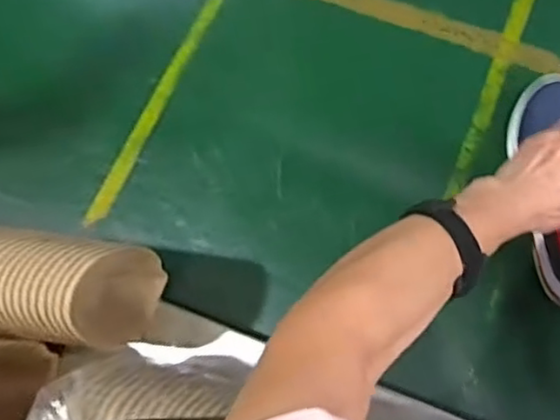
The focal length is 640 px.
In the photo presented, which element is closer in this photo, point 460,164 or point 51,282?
point 51,282

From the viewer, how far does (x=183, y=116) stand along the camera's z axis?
2.462ft

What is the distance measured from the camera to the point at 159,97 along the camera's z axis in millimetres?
764

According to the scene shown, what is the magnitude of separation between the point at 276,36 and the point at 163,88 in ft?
0.460

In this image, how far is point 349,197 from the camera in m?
0.694

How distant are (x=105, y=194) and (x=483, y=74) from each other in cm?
43.3

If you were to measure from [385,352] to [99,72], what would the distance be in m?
0.561

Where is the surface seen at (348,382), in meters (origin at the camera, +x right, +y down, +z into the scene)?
(0.034, 0.080, 0.311)

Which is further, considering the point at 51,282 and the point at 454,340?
the point at 454,340

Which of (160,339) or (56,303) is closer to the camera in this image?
(56,303)

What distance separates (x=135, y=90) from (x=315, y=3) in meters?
0.226

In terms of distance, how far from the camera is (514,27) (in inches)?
27.10

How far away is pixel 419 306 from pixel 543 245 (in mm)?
278

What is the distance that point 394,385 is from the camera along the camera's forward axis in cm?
61.4

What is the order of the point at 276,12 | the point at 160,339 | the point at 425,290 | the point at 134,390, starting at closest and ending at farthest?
the point at 425,290, the point at 134,390, the point at 160,339, the point at 276,12

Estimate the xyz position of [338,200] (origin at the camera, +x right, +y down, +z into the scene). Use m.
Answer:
(0.066, -0.011, 0.696)

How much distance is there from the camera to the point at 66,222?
0.746 meters

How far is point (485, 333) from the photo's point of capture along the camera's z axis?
624 mm

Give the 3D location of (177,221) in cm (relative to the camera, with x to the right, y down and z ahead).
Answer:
(-10.0, 0.9, 72.7)

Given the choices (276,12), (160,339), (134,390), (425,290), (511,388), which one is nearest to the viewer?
(425,290)

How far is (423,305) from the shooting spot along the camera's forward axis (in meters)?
0.376

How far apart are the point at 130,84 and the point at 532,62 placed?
0.459 m

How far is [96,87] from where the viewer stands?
782mm
